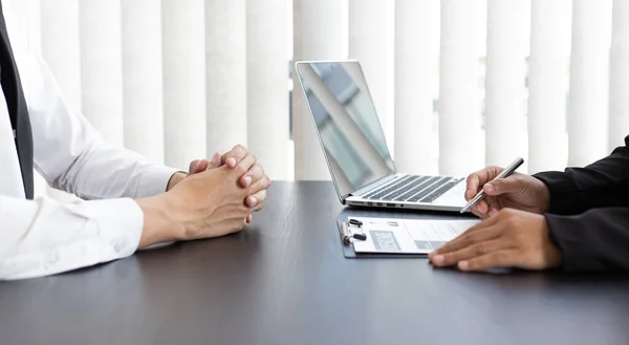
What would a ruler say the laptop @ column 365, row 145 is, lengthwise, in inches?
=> It comes to about 13.7 inches.
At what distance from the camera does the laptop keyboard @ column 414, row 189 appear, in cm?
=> About 197.7 centimetres from the camera.
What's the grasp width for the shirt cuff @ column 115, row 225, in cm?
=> Probably around 7.7 centimetres.
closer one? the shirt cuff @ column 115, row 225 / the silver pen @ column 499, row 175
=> It looks like the shirt cuff is nearer.
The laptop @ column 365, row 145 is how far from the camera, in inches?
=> 82.6 inches from the camera.
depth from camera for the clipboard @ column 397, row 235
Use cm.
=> Around 158.2 centimetres.
